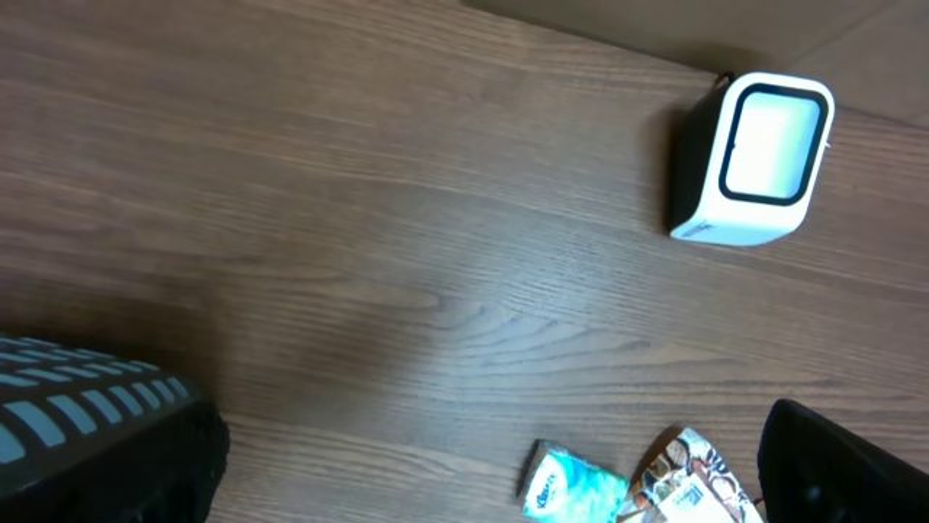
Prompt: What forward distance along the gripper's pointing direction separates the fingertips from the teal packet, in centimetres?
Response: Approx. 17.8 centimetres.

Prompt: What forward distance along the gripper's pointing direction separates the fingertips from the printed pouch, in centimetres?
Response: Approx. 18.8 centimetres.

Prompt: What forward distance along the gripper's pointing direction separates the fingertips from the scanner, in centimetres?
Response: Approx. 27.9 centimetres.

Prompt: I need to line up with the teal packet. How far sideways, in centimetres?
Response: Right 8.0 centimetres.

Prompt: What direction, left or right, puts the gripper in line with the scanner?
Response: Right.

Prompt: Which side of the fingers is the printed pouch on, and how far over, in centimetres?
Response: Right 18.4 centimetres.

